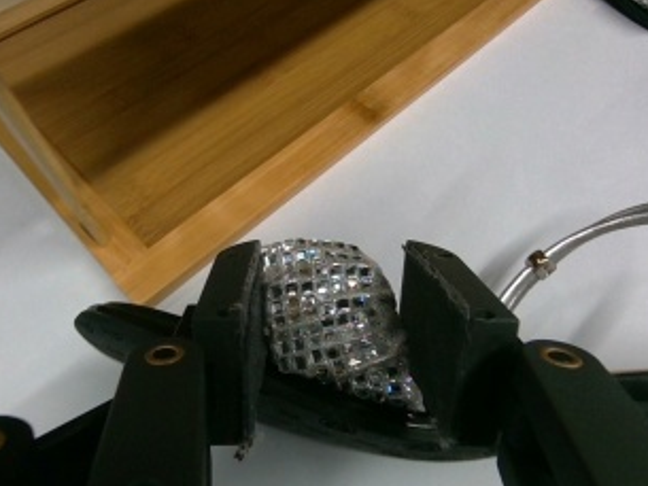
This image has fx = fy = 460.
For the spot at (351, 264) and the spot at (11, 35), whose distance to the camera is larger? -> spot at (11, 35)
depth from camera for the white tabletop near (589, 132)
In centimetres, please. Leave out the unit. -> 26.3
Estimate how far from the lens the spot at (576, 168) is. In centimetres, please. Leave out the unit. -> 25.0
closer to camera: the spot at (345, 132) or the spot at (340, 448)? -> spot at (340, 448)
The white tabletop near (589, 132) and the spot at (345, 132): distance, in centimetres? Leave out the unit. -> 13.6
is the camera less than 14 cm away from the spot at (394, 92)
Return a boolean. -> false
